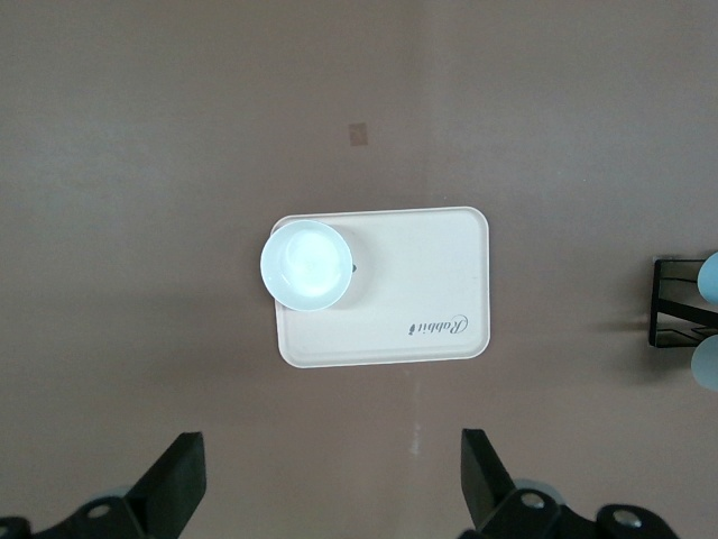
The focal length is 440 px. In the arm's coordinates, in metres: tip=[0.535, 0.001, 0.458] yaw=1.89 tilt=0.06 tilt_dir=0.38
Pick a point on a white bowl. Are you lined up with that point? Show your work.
White bowl: pixel (305, 264)
Spot straight below the gripper: (354, 270)
Gap right in the picture ≈ -0.066 m
Gap up in the picture ≈ 0.012 m
Picture right, in the arm's axes = (cos(yaw), sin(yaw)) = (cos(1.89), sin(1.89)) = (-0.314, 0.949)
Picture up, in the arm's axes = (-sin(yaw), cos(yaw)) = (-0.949, -0.314)
Move = gap right × picture right + gap up × picture up = -0.066 × (-0.314, 0.949) + 0.012 × (-0.949, -0.314) = (0.009, -0.066) m
Target = tip + move = (0.535, 0.001) + (0.009, -0.066) = (0.544, -0.065) m
Length of the move = √(0.009² + (-0.066)²) = 0.067 m
Lined up (within 0.02 m)? 0.067 ≥ 0.02, so no
